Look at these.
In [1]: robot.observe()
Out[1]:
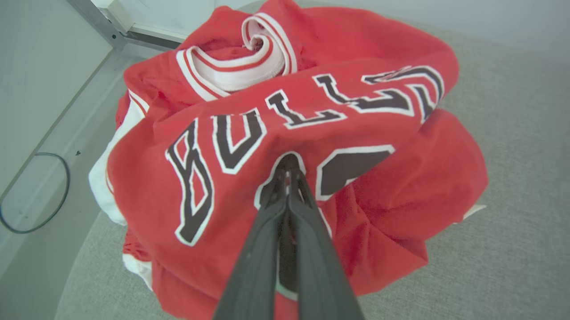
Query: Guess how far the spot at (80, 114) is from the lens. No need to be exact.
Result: 24 inches.
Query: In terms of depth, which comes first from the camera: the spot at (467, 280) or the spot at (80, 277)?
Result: The spot at (467, 280).
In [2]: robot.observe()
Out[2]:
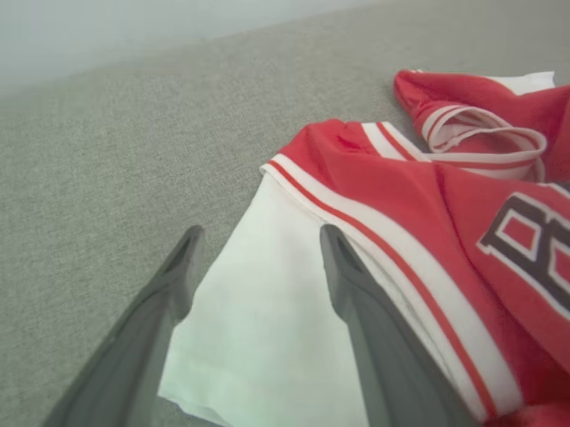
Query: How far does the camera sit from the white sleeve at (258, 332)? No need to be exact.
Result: 5 inches.
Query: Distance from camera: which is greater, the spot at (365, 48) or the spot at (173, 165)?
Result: The spot at (365, 48).
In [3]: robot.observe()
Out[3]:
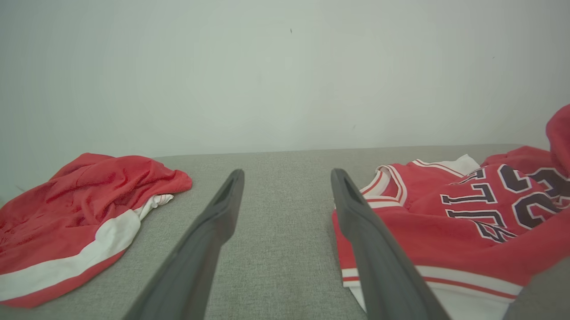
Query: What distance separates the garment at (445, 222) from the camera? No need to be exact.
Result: 8 inches.
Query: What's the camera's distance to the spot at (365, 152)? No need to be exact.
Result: 18 inches.
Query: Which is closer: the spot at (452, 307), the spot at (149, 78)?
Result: The spot at (452, 307).
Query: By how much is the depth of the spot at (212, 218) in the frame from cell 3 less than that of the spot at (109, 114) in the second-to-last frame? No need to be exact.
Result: 5 inches.
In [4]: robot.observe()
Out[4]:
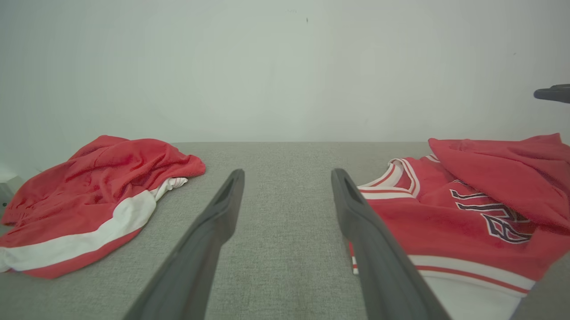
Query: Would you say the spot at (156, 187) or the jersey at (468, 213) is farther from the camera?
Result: The spot at (156, 187).
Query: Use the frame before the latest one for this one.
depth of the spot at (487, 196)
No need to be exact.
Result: 10 inches.
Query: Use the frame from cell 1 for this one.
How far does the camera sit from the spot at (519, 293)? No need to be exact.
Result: 6 inches.
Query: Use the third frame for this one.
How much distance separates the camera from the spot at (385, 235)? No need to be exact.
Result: 3 inches.
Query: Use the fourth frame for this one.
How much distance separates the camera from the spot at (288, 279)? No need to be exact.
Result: 8 inches.
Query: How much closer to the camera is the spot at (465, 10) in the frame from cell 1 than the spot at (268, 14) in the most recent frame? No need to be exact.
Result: 7 inches.
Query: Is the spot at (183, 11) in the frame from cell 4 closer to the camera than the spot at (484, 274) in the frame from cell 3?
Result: No.
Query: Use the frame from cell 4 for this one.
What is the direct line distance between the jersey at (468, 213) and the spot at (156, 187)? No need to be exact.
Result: 15 inches.
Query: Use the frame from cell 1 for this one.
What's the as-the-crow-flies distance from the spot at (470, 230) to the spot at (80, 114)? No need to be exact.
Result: 35 inches.
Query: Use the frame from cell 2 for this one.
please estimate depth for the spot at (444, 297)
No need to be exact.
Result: 5 inches.
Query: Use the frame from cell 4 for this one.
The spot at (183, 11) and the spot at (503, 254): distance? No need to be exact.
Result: 28 inches.
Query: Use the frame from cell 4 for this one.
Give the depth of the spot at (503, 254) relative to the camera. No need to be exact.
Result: 7 inches.
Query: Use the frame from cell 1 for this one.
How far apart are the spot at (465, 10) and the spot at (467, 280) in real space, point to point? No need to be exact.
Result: 16 inches.
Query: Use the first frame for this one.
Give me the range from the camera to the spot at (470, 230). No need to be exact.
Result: 6 inches.
